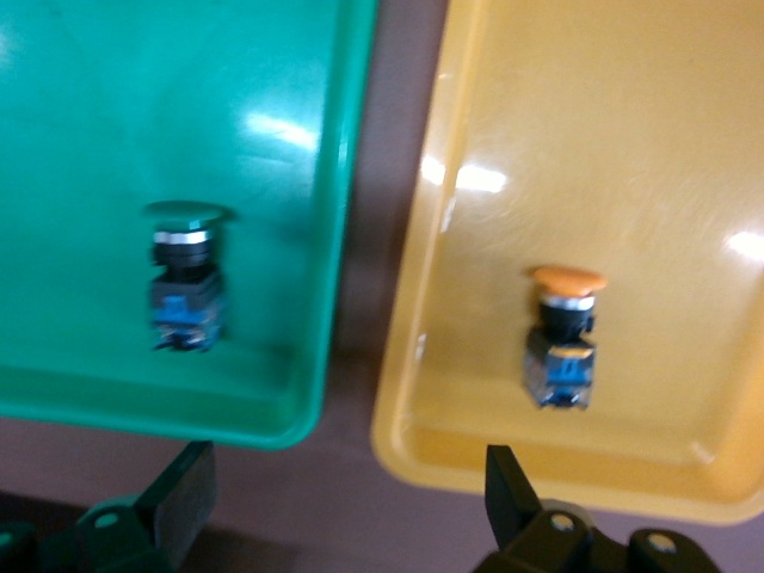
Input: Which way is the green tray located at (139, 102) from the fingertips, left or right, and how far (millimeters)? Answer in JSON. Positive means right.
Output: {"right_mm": -123}
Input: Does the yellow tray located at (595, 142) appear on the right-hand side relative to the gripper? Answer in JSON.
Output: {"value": true}
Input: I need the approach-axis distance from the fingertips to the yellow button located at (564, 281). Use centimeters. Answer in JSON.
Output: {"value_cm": 10.1}
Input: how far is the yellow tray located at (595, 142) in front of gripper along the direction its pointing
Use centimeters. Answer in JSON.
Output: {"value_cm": 11.4}
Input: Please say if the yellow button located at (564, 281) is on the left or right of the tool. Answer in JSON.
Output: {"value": "right"}
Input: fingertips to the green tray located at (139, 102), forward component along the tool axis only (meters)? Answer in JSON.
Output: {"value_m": 0.107}
